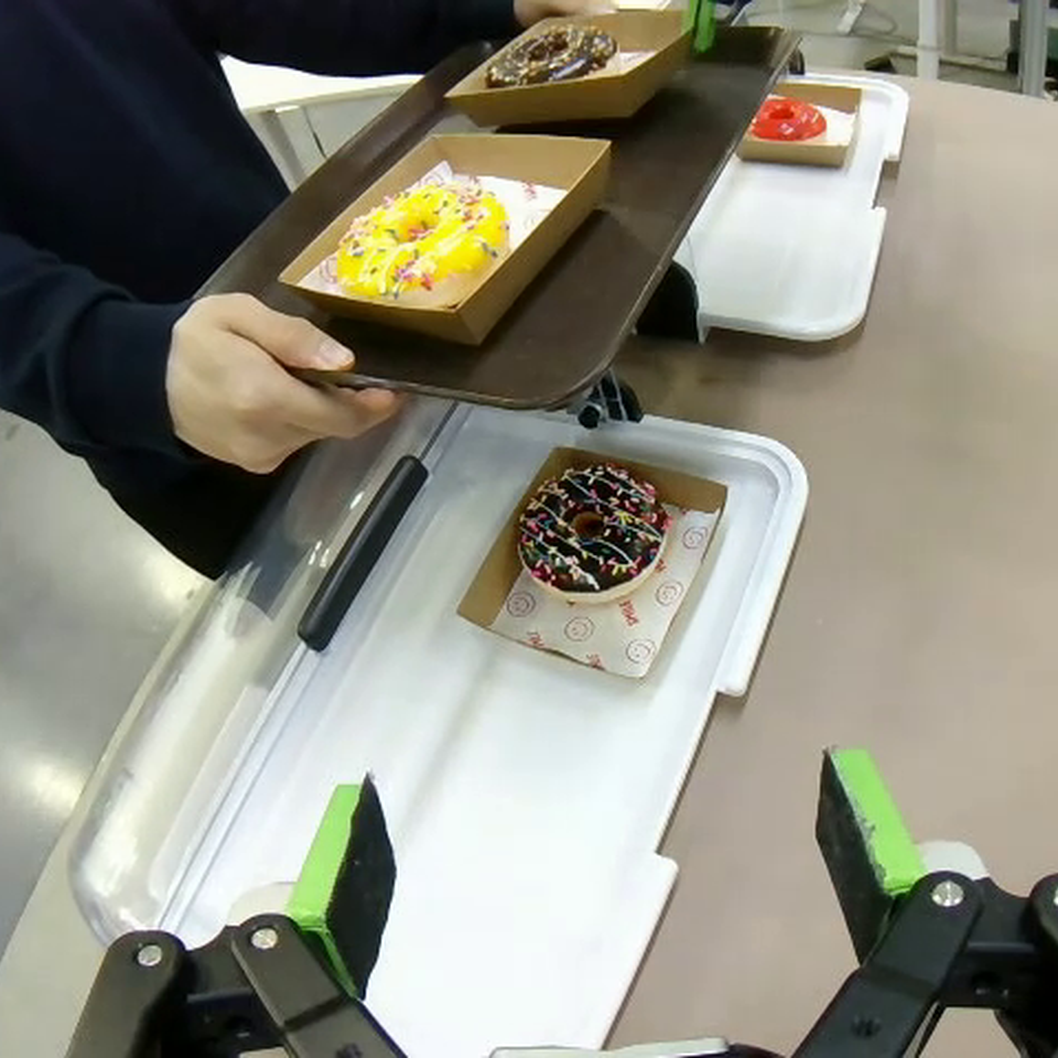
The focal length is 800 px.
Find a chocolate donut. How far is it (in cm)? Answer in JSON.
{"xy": [596, 523], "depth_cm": 49.6}
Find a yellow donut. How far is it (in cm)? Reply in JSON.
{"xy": [419, 252], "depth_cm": 37.0}
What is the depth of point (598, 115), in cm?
44.5
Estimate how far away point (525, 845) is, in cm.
43.1
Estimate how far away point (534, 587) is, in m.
0.500
